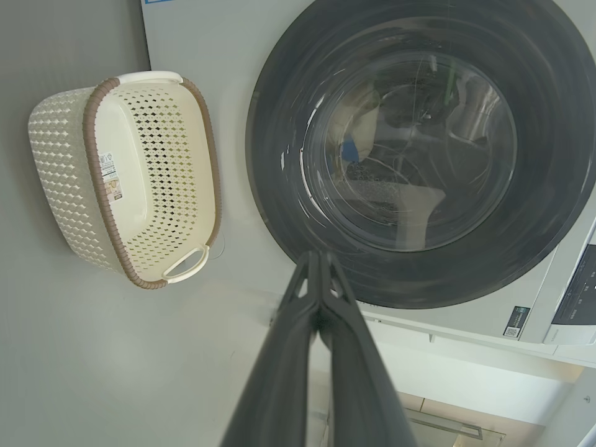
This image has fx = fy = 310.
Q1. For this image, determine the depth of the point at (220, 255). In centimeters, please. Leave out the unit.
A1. 60.9

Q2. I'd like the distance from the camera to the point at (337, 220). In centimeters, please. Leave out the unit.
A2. 51.0

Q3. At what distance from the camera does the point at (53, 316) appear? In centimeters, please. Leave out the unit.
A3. 46.9

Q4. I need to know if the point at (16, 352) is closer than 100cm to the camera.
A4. Yes.

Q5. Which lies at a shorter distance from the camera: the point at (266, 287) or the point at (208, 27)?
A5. point at (208, 27)

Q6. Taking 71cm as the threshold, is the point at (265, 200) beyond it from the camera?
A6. No.

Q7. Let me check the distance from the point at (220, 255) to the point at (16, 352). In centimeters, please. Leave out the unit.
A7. 32.2

